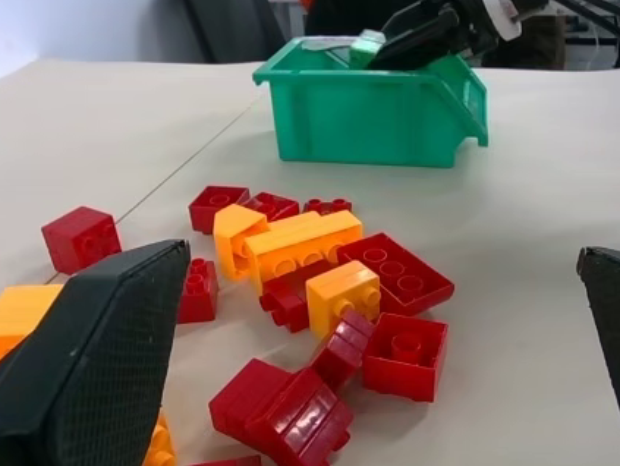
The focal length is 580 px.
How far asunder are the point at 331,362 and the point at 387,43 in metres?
0.294

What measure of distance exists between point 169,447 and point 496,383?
5.82 inches

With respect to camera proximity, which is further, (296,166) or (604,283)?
(296,166)

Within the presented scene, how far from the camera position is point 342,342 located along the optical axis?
25.4 cm

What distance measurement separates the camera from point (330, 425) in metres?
0.232

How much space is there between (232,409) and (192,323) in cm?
9.9

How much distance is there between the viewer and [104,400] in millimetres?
69

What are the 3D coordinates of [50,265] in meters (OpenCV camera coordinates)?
(-0.170, 0.022, 0.389)

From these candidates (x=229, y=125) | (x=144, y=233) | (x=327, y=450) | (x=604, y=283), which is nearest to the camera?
(x=604, y=283)

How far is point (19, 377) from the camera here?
0.062 m

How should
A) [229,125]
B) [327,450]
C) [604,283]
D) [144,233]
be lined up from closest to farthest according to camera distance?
[604,283]
[327,450]
[144,233]
[229,125]

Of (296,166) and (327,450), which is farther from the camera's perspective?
(296,166)

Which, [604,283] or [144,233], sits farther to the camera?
[144,233]

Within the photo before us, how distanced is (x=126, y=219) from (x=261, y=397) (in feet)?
0.820

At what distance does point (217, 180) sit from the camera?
49.3 centimetres

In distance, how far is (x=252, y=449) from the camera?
23.8 cm

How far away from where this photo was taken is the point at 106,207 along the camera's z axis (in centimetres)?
46.4

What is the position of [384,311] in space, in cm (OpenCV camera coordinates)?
(3.9, 4.0, 29.7)

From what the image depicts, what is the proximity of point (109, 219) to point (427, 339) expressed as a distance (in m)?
0.220

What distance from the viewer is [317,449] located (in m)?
0.223

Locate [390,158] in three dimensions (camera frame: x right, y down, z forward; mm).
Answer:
(68, -62, 484)

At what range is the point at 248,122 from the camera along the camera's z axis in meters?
0.626

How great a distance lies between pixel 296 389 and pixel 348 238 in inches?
4.92
